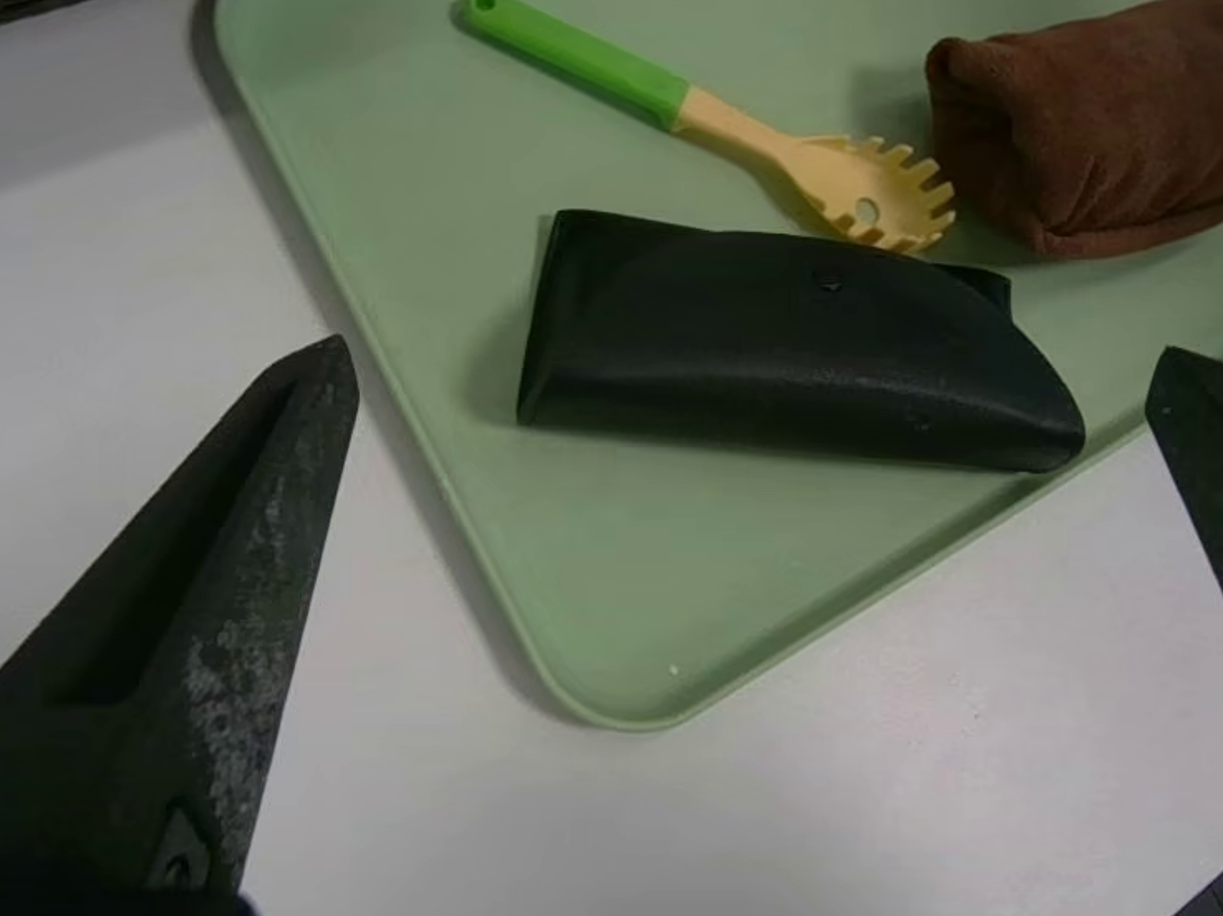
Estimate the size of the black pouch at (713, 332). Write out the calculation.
Real size ~ 16.3 cm
Edge pixels: (532, 315), (1047, 364)
Apparent size = sqrt((1047 - 532)**2 + (364 - 315)**2) = 517 px
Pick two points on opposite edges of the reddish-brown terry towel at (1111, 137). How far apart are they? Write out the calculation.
Real size ~ 8.1 cm
Edge pixels: (1090, 21), (1132, 250)
Apparent size = sqrt((1132 - 1090)**2 + (250 - 21)**2) = 233 px
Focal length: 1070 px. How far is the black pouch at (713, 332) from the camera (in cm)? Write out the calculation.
Depth = focal length * real size / apparent size = 1070 * 16.3 / 517 = 33.7 cm
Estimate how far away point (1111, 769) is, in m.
0.35
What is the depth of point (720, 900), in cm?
30.8
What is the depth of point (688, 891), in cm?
30.6
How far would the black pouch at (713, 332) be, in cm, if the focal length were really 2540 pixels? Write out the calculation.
Depth = focal length * real size / apparent size = 2540 * 16.3 / 517 = 80.1 cm
